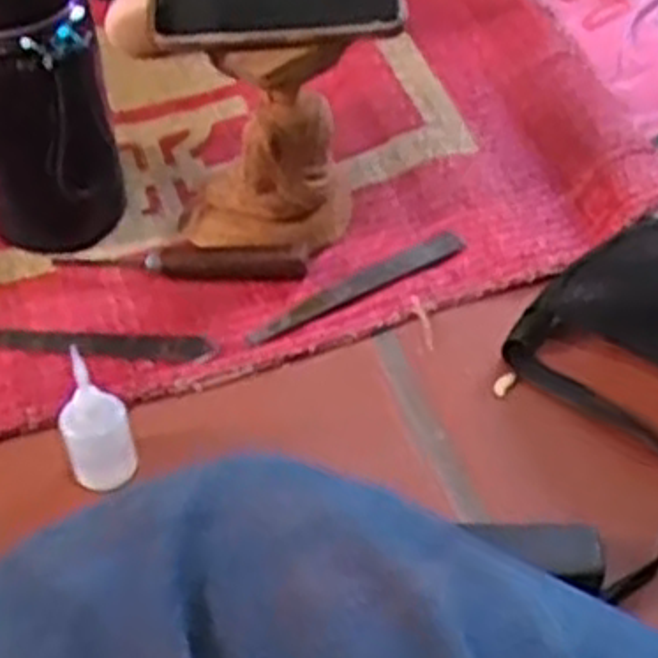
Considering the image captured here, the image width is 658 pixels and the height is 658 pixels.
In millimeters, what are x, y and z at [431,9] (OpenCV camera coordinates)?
(84, -263, 957)

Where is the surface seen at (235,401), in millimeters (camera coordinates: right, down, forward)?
(-57, 44, 710)

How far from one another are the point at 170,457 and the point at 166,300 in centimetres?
13.0

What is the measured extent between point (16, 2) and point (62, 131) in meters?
0.08

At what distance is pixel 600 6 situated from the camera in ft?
3.12

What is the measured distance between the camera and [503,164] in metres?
0.85

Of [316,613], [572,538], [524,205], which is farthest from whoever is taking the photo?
[524,205]

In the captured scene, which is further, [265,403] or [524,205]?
[524,205]

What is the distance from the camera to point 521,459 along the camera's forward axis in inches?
27.30

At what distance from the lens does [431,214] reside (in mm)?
821

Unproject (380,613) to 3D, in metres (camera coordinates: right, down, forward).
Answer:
(0.016, 0.089, 0.365)

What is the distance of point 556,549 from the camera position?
61.3 cm

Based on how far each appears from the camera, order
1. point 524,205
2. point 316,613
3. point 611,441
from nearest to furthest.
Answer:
point 316,613
point 611,441
point 524,205

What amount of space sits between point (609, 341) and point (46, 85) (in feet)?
1.25

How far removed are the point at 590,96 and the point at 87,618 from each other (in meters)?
0.65

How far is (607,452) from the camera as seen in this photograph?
27.32 inches

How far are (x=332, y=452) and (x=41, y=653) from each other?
32.1 centimetres

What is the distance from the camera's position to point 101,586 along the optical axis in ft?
1.25

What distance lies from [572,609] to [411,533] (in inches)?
2.36

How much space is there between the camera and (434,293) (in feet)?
2.54

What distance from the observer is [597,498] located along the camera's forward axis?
26.27 inches

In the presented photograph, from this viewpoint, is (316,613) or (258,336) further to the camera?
(258,336)

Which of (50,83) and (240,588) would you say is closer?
(240,588)
